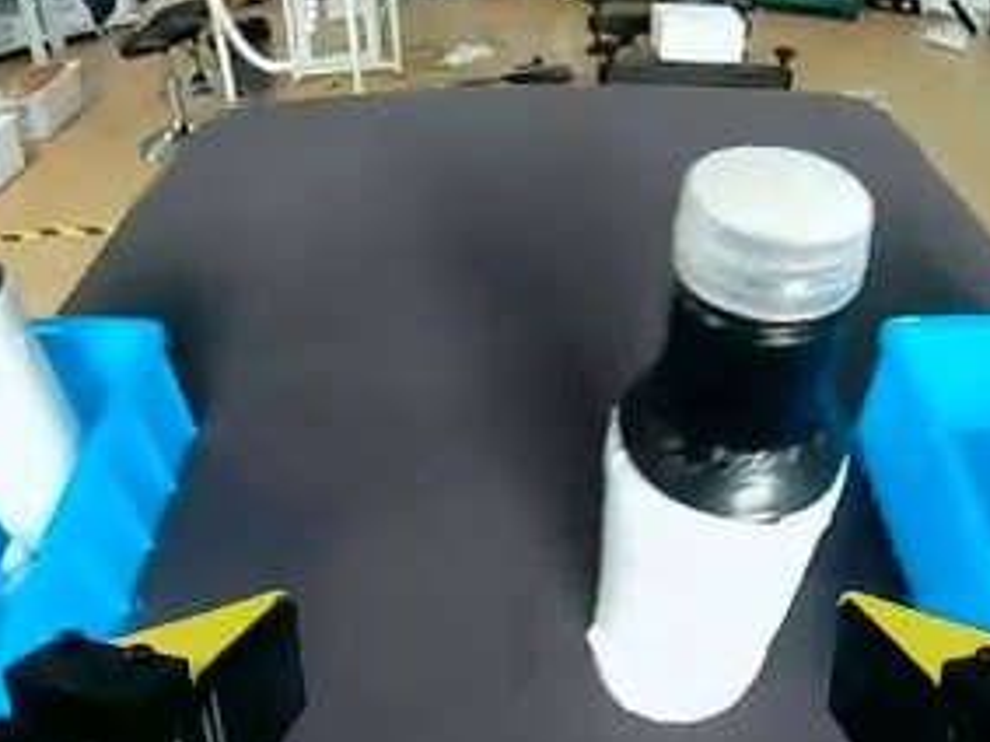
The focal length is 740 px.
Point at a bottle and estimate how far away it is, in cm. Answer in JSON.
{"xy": [729, 442], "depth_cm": 16.3}
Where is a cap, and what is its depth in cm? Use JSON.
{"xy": [774, 229], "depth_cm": 13.4}
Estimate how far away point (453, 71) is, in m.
2.70
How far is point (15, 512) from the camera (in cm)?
24.3
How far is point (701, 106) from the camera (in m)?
0.65
